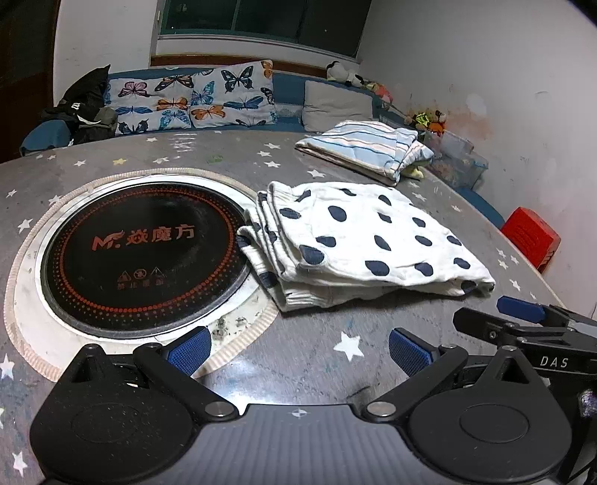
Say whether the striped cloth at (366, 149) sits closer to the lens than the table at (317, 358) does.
no
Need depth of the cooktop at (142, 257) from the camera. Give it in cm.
22.9 centimetres, roughly.
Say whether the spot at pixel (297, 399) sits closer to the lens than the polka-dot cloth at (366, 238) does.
yes
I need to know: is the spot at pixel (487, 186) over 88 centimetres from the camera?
yes
